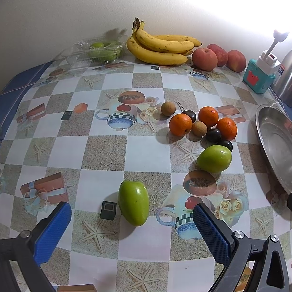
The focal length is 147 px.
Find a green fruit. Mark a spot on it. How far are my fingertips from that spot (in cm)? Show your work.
Where the fingertips would meet: at (130, 198), depth ≈ 13.1 cm
Green fruit: at (133, 203), depth ≈ 15.9 cm
Ahead = object depth − fingertip depth = 15.9 − 13.1 = 2.8 cm
Right of the fingertips ≈ 0.3 cm
Down from the fingertips ≈ 1.4 cm
Distance = √(ahead² + right² + down²) = √(2.8² + 0.3² + 1.4²) = 3.1 cm
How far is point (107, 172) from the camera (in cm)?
21.1
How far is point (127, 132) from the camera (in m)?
0.239
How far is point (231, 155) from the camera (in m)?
0.175
